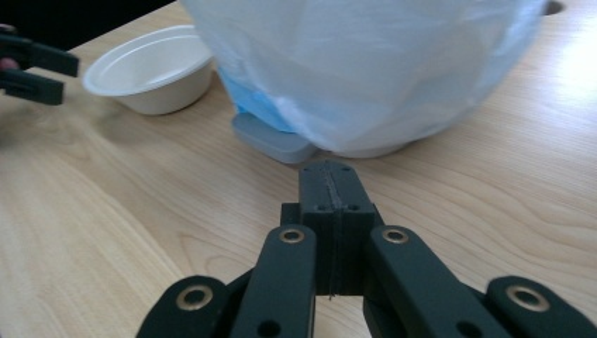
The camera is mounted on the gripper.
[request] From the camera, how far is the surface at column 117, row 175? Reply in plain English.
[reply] Looking through the camera, the surface at column 117, row 175 is about 249 mm away.
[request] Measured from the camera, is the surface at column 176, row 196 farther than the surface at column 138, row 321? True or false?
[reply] True.
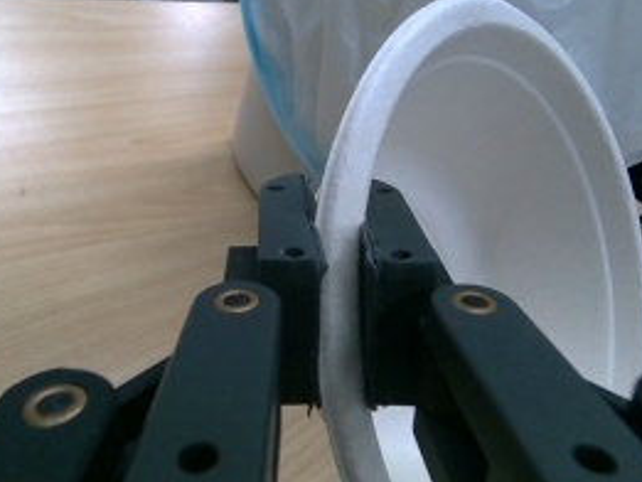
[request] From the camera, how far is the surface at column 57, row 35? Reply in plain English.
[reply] Looking through the camera, the surface at column 57, row 35 is about 409 mm away.
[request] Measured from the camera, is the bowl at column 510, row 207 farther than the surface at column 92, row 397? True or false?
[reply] True.
